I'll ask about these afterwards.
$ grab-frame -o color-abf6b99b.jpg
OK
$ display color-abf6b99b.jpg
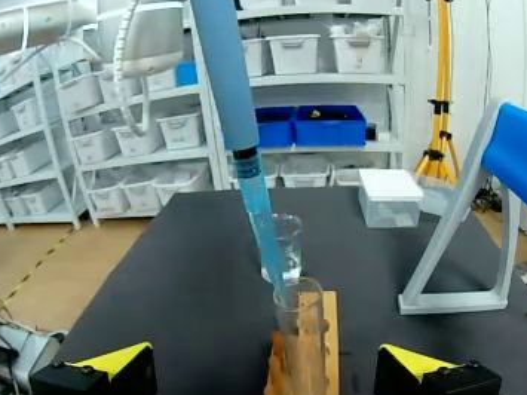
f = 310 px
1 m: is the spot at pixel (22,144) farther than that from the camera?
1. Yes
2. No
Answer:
1
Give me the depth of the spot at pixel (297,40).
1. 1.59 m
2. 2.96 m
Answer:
1
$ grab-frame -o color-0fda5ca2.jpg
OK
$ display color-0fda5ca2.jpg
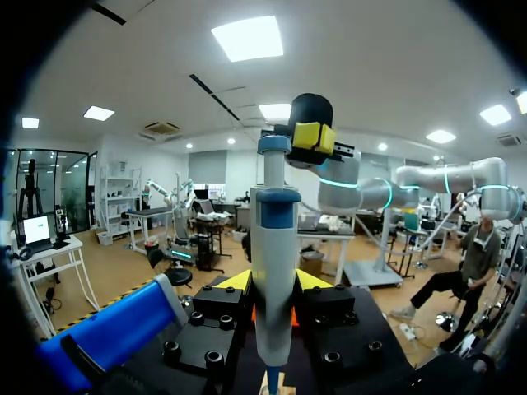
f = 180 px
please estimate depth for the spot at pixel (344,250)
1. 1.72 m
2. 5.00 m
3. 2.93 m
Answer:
1
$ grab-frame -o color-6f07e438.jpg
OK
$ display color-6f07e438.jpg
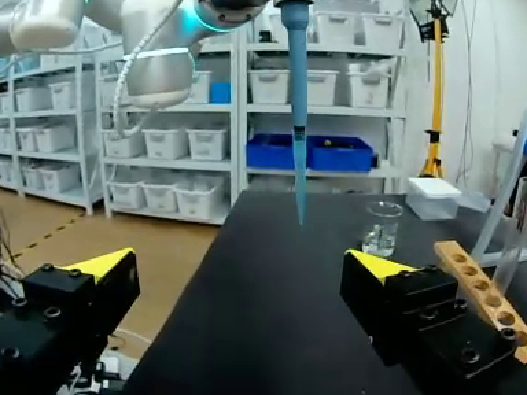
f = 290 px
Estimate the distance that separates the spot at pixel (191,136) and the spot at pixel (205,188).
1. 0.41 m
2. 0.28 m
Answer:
1
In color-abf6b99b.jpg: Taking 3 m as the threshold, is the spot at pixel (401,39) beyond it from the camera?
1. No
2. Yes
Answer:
1
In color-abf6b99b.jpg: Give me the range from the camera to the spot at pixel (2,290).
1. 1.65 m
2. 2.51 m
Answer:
1
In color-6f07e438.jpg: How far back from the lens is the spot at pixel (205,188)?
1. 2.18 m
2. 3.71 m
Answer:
1
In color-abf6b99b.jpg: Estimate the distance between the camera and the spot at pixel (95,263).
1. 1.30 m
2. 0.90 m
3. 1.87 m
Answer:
3
